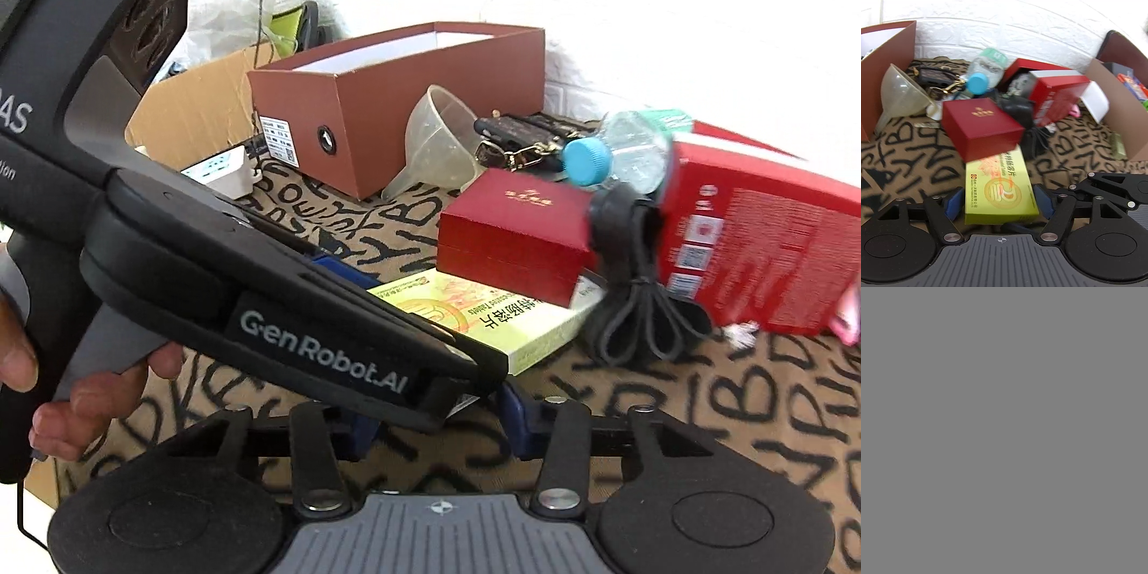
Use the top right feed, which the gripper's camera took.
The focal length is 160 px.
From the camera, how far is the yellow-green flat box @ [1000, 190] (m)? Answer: 0.140 metres or so.
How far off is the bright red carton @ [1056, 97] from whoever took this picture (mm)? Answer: Its depth is about 209 millimetres.
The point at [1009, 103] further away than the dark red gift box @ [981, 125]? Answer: Yes
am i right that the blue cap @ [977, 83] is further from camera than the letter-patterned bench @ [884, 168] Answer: Yes
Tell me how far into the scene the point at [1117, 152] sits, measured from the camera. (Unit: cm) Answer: Roughly 27.7 centimetres from the viewpoint.
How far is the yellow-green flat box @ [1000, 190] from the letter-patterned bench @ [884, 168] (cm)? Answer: Approximately 14.1 centimetres.
